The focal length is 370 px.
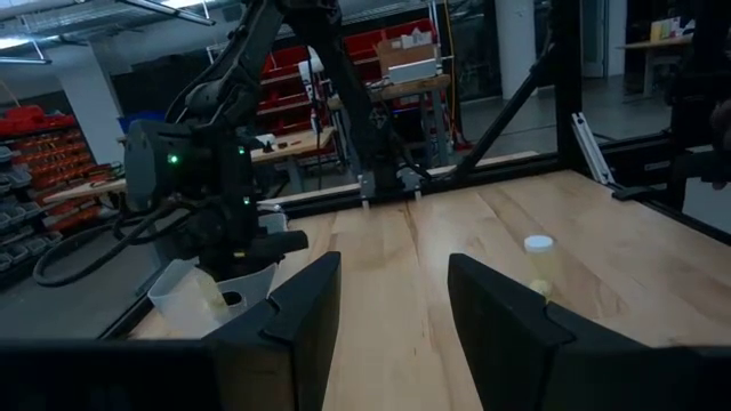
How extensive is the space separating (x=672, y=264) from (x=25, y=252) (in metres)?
4.571

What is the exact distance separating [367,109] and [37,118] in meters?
4.810

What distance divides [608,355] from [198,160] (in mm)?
398

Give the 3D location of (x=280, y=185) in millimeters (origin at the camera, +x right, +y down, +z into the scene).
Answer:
(-801, -214, 3373)

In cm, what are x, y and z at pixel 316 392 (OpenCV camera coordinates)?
(-1.1, 3.9, 7.9)

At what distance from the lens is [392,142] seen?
72.8 centimetres

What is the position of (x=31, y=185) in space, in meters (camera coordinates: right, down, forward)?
(-3.286, -0.229, 3.566)

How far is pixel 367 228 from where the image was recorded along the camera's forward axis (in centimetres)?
64.6

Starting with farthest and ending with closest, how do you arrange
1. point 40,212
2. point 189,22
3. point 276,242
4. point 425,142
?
point 189,22 > point 40,212 > point 425,142 > point 276,242

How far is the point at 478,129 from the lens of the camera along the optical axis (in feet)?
12.881

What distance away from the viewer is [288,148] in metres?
2.266

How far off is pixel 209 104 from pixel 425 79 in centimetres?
193.9

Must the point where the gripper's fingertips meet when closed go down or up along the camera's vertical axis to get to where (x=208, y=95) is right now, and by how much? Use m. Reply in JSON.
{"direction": "up", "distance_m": 0.142}

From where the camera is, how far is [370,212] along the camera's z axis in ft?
2.347

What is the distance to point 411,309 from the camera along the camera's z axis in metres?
0.409

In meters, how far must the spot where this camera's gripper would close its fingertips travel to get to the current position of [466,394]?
0.236

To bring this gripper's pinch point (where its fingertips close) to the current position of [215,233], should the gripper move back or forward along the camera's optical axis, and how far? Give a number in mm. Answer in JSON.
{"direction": "forward", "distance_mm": 281}

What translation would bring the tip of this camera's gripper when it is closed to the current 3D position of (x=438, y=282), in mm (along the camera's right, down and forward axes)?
(75, 70, 340)

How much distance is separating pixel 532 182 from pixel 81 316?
9.656 feet

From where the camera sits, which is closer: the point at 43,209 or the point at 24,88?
the point at 43,209

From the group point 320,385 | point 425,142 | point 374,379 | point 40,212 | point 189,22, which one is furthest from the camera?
point 189,22

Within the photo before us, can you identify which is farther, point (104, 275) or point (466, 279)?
point (104, 275)

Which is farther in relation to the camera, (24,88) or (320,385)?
(24,88)

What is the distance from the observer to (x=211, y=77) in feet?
1.367

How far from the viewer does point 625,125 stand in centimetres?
312.7

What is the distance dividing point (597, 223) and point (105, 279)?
3.499 meters

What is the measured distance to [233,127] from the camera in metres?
0.408
